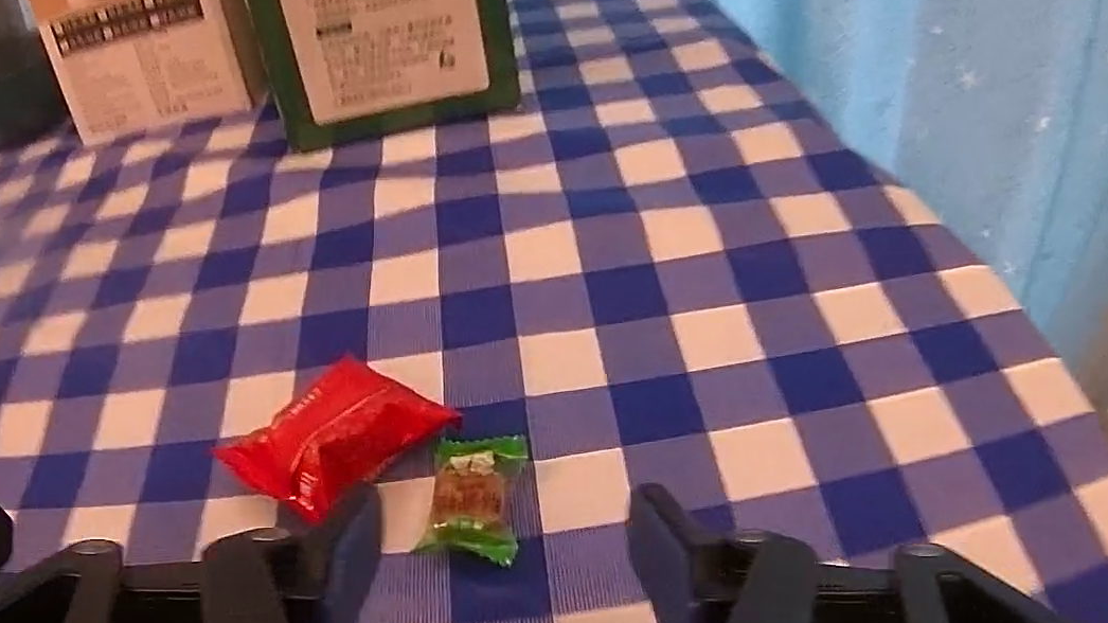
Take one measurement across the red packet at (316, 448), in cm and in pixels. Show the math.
True size ≈ 5.9 cm
Opposite edges: (255, 492), (408, 385)
Size in pixels = √((408 − 255)² + (492 − 385)²) = 187 px
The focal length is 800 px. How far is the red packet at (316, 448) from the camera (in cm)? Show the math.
Depth = focal length × true size / size in pixels = 800 × 5.9 / 187 = 25.2 cm
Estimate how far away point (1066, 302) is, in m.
0.829
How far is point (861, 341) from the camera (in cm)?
26.0
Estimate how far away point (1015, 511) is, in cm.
19.9
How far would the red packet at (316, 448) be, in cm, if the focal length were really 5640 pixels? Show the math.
Depth = focal length × true size / size in pixels = 5640 × 5.9 / 187 = 177.9 cm
